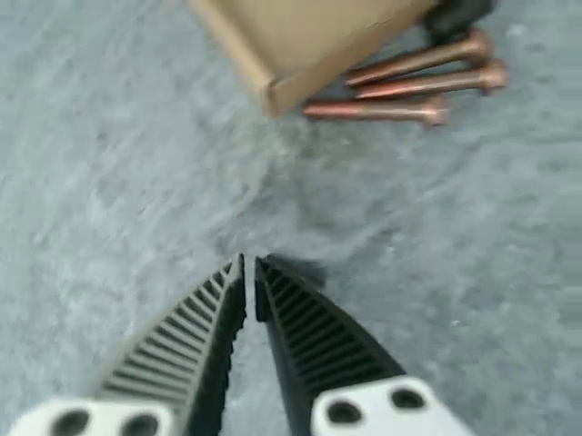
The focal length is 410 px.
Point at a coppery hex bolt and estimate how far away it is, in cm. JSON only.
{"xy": [431, 111], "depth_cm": 21.8}
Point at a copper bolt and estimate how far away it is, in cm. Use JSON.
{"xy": [487, 77], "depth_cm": 21.4}
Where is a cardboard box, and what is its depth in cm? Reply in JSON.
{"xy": [289, 47], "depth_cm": 24.1}
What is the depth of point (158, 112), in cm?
25.1
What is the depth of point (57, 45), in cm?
26.8
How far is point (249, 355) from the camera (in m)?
0.223
